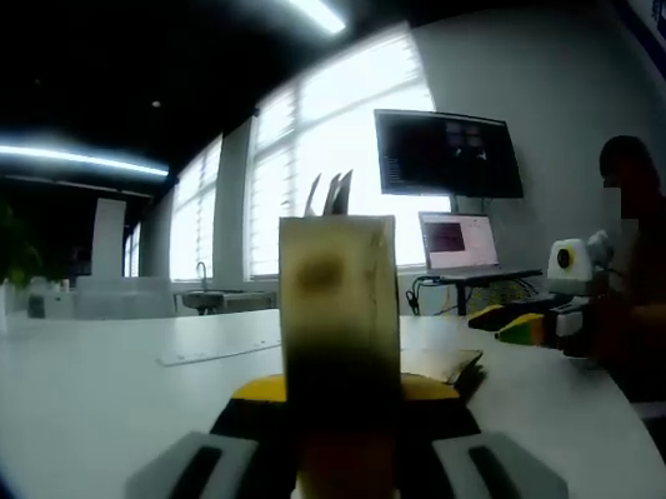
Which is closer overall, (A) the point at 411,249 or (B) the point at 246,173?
(A) the point at 411,249

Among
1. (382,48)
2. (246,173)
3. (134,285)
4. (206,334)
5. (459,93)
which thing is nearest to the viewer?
(206,334)

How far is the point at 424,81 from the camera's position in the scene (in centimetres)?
139.9

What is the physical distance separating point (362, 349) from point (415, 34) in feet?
7.234

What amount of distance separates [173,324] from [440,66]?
1961 mm

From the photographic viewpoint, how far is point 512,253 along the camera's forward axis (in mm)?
1043

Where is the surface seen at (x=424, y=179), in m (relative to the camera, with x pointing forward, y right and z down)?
(0.958, 0.350, -0.273)

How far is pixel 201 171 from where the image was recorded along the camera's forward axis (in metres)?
3.540

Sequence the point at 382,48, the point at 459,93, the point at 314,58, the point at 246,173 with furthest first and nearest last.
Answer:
the point at 246,173, the point at 314,58, the point at 382,48, the point at 459,93

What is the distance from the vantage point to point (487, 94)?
3.691ft

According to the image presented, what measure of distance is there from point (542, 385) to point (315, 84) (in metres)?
2.538

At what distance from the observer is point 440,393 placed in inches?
3.02

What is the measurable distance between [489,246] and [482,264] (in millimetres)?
96

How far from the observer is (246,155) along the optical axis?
103.68 inches

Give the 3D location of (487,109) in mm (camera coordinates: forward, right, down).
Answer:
(1132, 840, -784)

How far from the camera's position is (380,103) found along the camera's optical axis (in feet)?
5.283

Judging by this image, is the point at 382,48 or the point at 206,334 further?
the point at 382,48

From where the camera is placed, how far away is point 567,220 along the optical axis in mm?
858

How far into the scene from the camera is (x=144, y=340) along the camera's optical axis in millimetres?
485

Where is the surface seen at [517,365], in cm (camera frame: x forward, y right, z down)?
(27.3, 25.2, 16.1)

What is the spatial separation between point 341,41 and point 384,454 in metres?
2.675

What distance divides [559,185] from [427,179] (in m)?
0.704
